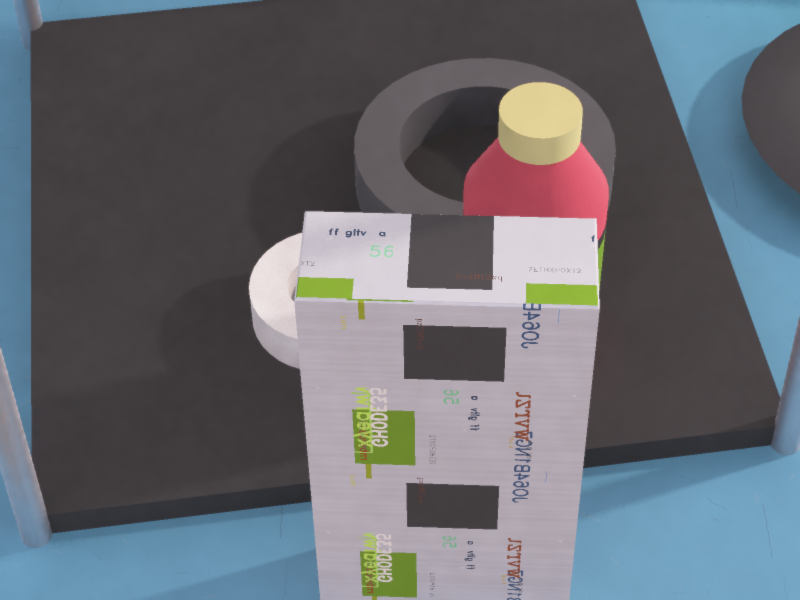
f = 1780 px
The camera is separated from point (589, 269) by 53.3 cm.
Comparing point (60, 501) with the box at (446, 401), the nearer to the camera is the box at (446, 401).
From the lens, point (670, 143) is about 81.8 cm away.
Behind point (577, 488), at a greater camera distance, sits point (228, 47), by 27.8 cm.
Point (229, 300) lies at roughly 75.7 cm from the camera.
